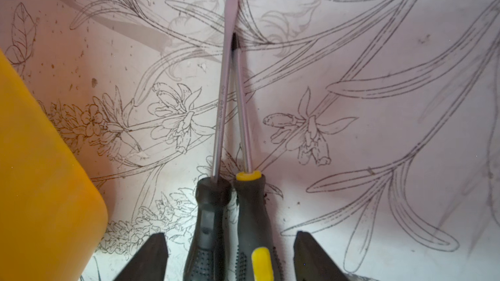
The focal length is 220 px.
Q: Tell me how far into the scene the long-shafted screwdriver located at <260, 276> sits, measured from the camera. Round it.
A: Its depth is about 0.11 meters.
Q: how far left right up down to get on the long-shafted screwdriver located at <260, 276>
Round it.
A: Adjust 0.01 meters right and 0.03 meters down.
